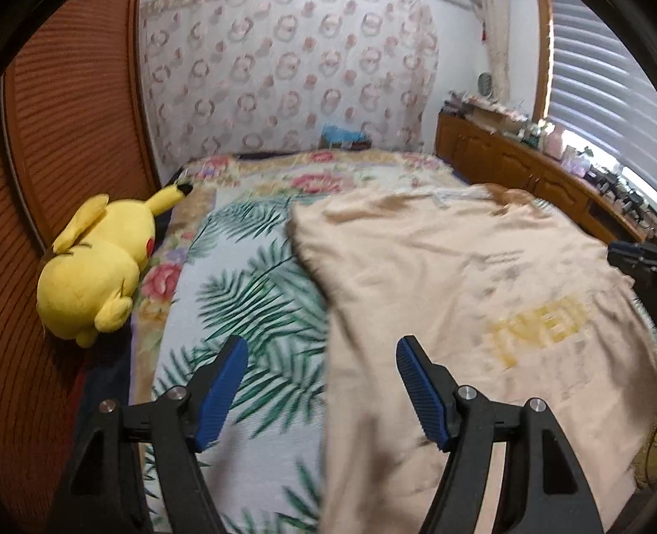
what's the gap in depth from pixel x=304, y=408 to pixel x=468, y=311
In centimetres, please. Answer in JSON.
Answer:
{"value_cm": 5.9}
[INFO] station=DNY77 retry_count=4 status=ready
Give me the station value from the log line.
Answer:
DNY77
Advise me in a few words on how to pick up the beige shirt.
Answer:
Pinch a fold and lift gently
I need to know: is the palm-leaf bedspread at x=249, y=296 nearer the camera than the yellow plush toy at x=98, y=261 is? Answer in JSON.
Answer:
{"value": true}
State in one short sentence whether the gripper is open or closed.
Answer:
The gripper is open.
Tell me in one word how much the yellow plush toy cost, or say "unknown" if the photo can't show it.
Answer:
Unknown
